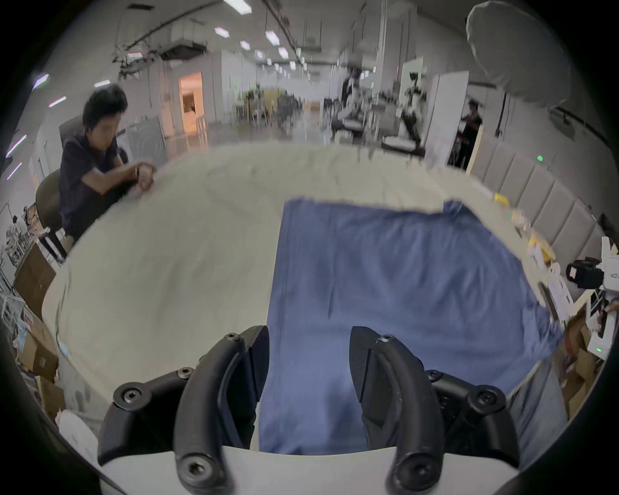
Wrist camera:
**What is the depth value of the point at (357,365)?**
about 9.3 centimeters

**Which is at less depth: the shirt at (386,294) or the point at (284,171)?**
the shirt at (386,294)

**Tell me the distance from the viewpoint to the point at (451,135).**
about 186.0 centimeters

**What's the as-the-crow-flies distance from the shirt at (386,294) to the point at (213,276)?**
about 27.1 centimeters

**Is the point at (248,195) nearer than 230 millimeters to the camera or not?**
nope

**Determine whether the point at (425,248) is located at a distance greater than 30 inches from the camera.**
nope

